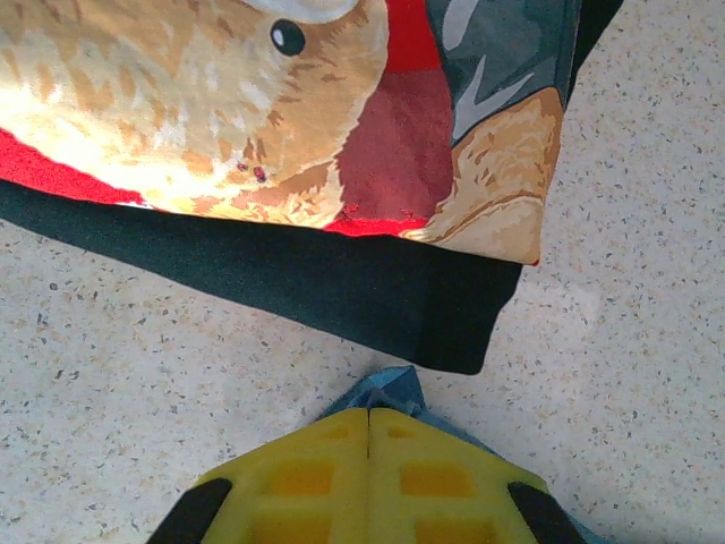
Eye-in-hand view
What's the difference between how far pixel (138, 409) is and how far pixel (539, 166) is from the camera (centimeters)?
Pixel (138, 409) is farther by 5.8cm.
Is the gap between the camera and pixel (615, 476) smaller than 20cm? True or false?
false
For this image, determine the depth of pixel (724, 198). Measure in centimeters.
I'd estimate 26.5cm.
Identify the one closer to the camera: pixel (624, 160) or pixel (16, 187).
Pixel (16, 187), by the look of it.
How far are pixel (16, 187) and pixel (724, 198) from each other (centimeters)?
35.0cm or so.
Distance from camera to pixel (301, 338): does it exceed 17cm? True or false?
true
